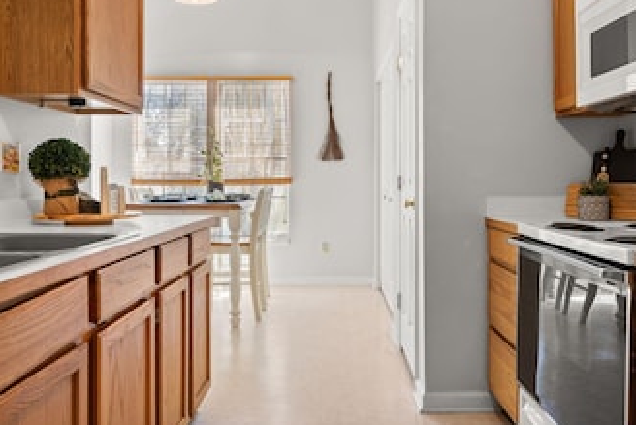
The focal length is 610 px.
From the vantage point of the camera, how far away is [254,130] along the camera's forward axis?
19.5 ft

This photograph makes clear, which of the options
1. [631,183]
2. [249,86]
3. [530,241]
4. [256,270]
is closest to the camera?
[530,241]

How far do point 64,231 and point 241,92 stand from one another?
13.3 feet

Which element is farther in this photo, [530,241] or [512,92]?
[512,92]

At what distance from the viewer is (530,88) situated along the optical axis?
275 cm

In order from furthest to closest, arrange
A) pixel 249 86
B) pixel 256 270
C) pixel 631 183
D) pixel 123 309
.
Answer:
pixel 249 86 → pixel 256 270 → pixel 631 183 → pixel 123 309

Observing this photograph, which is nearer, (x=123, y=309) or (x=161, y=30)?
(x=123, y=309)

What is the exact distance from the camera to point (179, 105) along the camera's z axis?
5.92 meters

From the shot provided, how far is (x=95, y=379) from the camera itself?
1503mm

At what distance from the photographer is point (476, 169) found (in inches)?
109

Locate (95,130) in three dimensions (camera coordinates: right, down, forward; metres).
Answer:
(-2.13, -0.79, 5.95)

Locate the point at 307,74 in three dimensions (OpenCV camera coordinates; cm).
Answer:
(-10, -135, 594)

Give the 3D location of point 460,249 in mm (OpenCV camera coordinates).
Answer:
(650, 163, 2783)

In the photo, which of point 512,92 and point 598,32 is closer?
point 598,32

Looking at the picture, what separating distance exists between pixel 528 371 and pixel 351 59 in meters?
4.30

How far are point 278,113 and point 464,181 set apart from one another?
11.2ft

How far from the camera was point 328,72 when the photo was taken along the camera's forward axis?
5.92 m

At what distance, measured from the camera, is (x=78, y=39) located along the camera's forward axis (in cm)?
221

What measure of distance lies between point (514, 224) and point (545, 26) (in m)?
1.02

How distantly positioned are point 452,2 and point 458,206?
927 mm

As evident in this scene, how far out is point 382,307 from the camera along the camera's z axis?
501 cm

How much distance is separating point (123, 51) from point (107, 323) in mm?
1484

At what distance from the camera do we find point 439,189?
2776 mm
